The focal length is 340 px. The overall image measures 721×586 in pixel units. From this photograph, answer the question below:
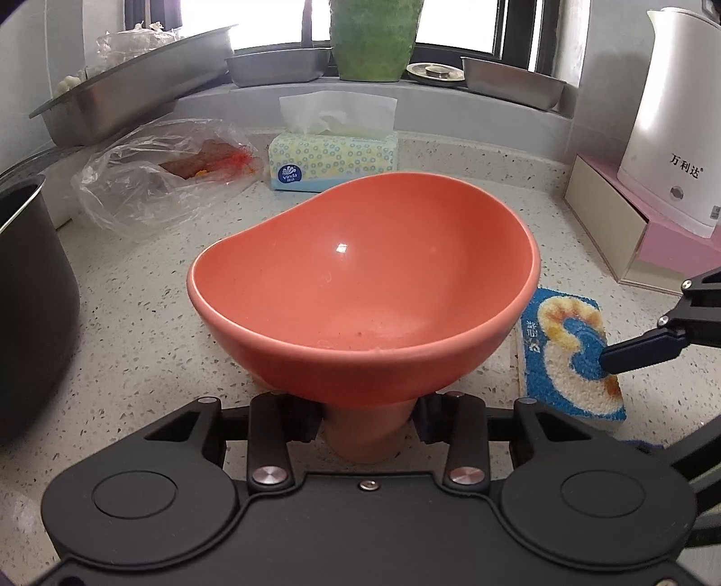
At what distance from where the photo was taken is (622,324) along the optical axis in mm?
218

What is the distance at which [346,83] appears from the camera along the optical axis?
357mm

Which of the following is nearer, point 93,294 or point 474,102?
point 93,294

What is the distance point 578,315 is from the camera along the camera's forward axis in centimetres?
20.7

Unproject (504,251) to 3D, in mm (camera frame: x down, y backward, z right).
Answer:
(-19, -134, 57)

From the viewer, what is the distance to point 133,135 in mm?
278

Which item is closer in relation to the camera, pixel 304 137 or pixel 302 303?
pixel 302 303

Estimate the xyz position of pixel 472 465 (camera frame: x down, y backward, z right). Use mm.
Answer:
(36, -63, 22)

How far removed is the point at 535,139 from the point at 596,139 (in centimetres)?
9.1

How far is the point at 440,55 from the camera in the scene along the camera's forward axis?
1.453ft

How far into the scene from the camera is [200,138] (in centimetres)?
35.0

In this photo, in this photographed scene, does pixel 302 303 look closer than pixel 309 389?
No

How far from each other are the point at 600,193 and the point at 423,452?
329 mm

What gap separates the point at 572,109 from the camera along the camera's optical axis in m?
0.325

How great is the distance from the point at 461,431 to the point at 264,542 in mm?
57

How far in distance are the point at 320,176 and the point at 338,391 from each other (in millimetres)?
291

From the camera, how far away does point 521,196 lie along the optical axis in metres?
0.373

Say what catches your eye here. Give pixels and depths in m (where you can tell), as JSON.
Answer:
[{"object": "tissue box", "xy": [332, 157], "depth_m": 0.317}, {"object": "kettle", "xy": [671, 135]}]
